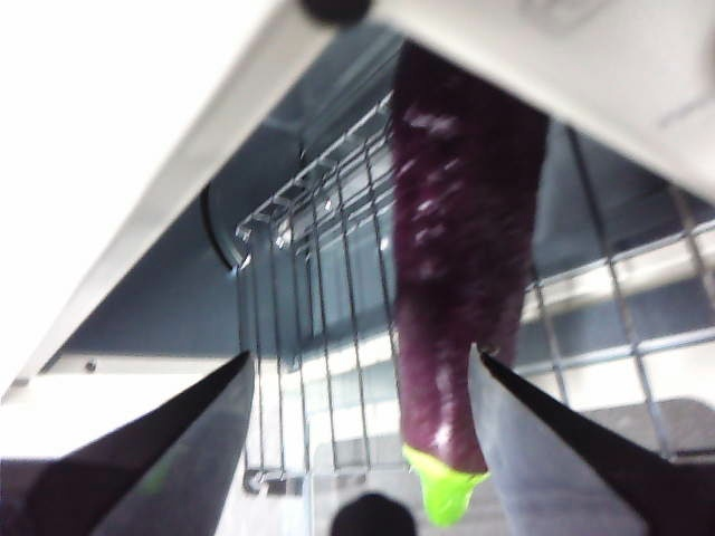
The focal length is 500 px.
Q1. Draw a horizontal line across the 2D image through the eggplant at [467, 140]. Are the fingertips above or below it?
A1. below

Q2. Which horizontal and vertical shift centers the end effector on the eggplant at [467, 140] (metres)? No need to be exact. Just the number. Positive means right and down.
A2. 0.03, -0.06

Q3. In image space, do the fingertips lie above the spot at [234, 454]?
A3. yes

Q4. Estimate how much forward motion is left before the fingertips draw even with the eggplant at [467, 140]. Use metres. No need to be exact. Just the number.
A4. 0.02

